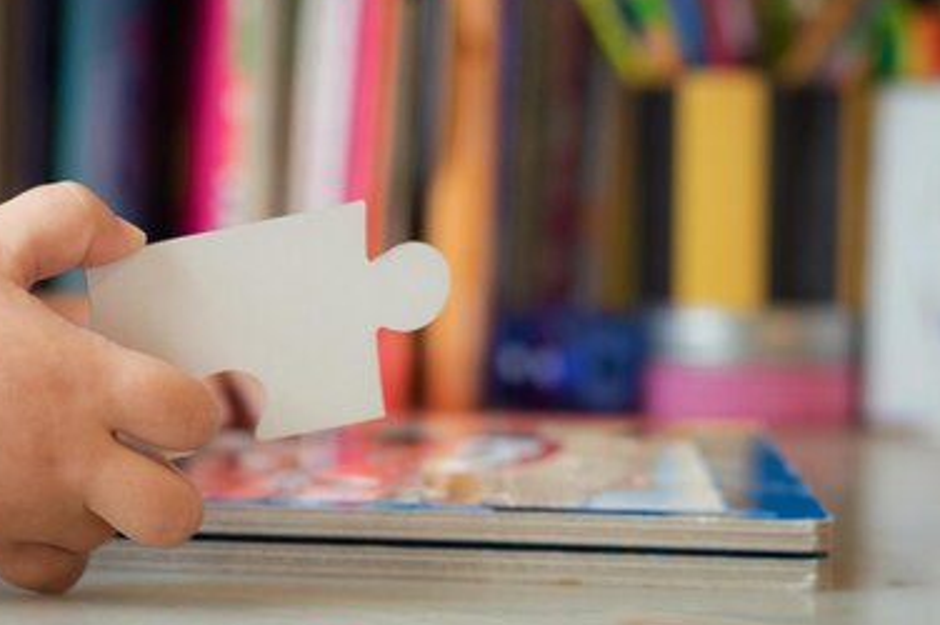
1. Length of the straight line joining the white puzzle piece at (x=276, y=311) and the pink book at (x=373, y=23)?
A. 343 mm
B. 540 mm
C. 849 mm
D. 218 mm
A
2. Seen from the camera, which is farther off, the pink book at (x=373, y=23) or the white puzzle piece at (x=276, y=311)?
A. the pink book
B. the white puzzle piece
A
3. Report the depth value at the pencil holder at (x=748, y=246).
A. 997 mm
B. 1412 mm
A
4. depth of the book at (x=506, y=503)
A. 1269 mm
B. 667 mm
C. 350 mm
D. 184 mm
B
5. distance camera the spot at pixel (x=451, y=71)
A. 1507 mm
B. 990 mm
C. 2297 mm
B
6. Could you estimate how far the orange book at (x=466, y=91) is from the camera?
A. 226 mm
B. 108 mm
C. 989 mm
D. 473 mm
C
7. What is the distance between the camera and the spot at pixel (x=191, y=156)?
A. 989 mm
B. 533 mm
A
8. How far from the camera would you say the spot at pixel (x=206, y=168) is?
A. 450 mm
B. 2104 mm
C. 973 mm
C
